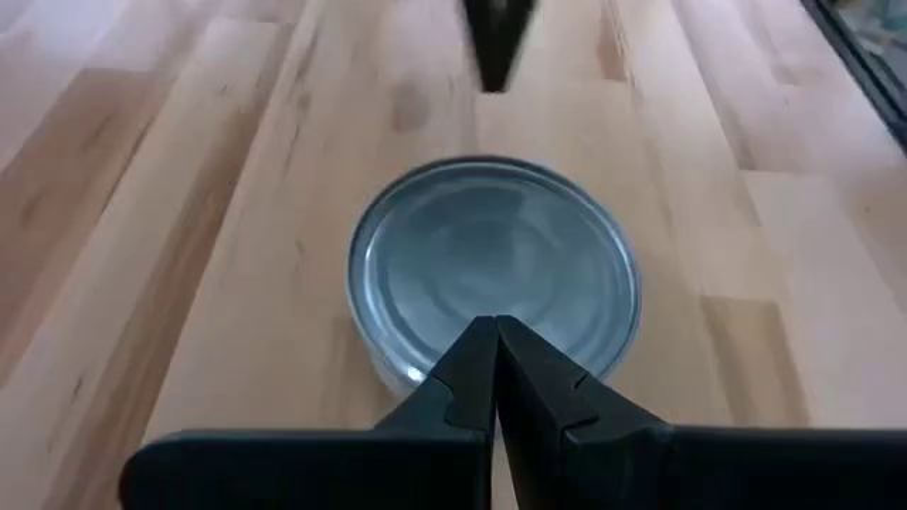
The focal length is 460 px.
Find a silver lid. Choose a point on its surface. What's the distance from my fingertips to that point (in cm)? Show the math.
Where the fingertips would meet: pixel (499, 339), depth ≈ 11.0 cm
Silver lid: pixel (486, 240), depth ≈ 13.7 cm
Ahead = object depth - fingertip depth = 13.7 - 11.0 = 2.7 cm
Right of the fingertips ≈ -0.1 cm
Down from the fingertips ≈ -2.5 cm
Distance = √(ahead² + right² + down²) = √(2.7² + (-0.1)² + (-2.5)²) = 3.7 cm
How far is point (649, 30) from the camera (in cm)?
27.0
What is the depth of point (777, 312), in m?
0.173
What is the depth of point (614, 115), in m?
0.225
